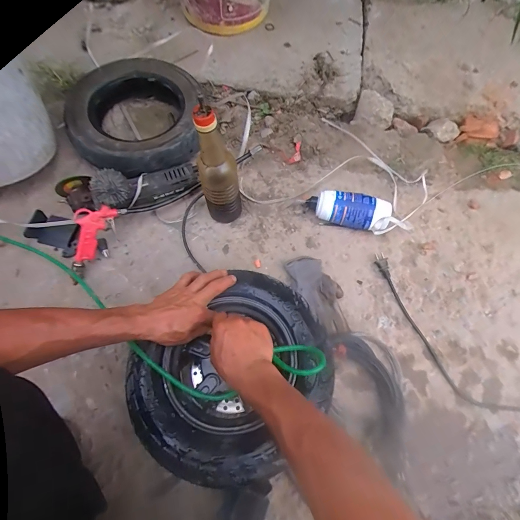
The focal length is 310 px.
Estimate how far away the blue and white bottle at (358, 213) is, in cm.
68.6
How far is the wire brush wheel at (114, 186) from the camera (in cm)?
64.0
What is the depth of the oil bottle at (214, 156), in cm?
57.9
